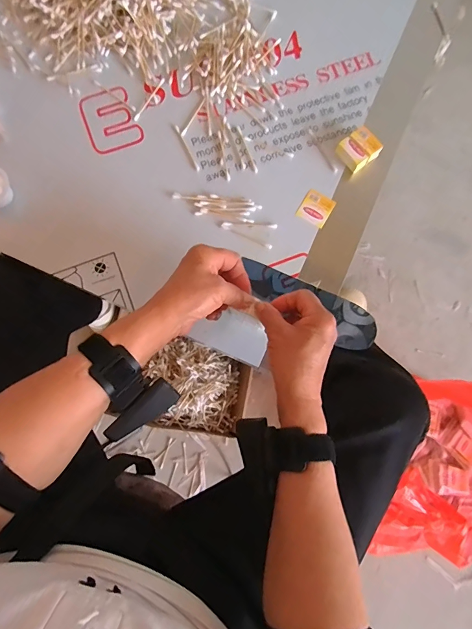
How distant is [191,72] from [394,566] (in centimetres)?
101.4

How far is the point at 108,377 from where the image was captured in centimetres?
31.1

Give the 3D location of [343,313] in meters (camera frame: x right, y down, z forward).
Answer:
(0.137, -0.001, 0.475)

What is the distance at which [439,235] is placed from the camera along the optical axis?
38.45 inches

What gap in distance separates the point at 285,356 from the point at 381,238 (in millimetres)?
744

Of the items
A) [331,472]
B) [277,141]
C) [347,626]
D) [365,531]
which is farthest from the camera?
[277,141]

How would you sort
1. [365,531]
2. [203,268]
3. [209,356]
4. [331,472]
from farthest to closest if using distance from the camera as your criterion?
[209,356], [365,531], [203,268], [331,472]

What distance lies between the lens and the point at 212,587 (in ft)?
1.185

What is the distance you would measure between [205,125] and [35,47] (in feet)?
0.853

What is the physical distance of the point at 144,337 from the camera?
0.330 metres

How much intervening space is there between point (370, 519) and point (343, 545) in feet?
0.460

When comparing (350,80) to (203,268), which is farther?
(350,80)

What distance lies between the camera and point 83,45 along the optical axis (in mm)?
510

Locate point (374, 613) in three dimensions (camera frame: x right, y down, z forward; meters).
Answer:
(0.292, 0.631, 0.786)

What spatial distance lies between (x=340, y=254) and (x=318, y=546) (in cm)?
33.6

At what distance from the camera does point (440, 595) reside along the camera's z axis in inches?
31.90

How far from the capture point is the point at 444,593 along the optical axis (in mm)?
813

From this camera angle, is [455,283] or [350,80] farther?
[455,283]

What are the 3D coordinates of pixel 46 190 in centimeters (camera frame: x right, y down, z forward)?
(-26.6, -17.4, 52.2)

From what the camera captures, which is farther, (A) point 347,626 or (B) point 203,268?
(B) point 203,268

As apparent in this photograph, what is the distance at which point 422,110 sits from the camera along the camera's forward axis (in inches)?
41.19

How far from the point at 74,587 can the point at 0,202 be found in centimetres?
44.1

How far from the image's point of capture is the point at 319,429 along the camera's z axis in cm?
32.6
